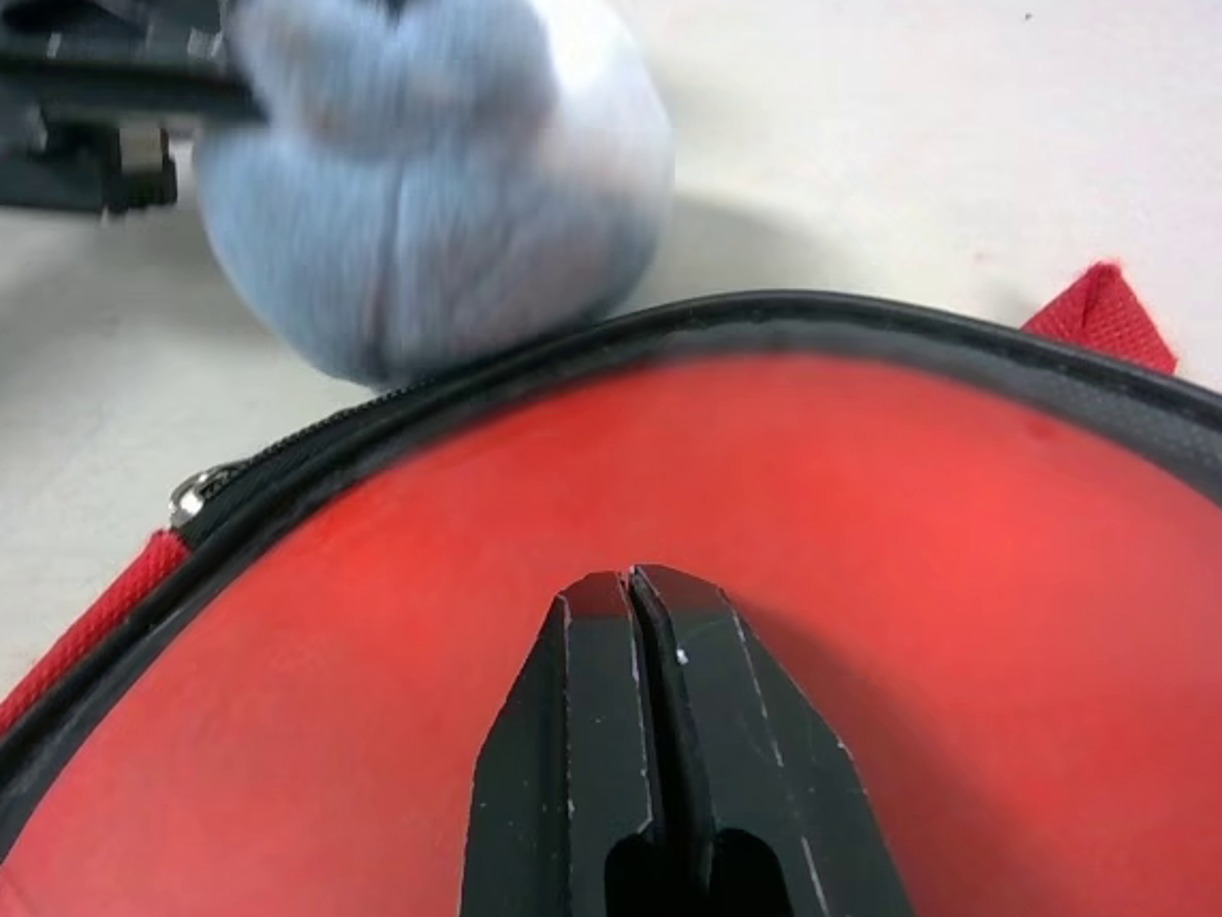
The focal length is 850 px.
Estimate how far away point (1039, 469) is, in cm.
11.2
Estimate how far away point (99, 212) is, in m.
0.152
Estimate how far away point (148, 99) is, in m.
0.115
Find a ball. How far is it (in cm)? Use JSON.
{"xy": [432, 174], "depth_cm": 11.4}
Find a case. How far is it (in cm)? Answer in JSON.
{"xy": [964, 614], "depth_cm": 10.0}
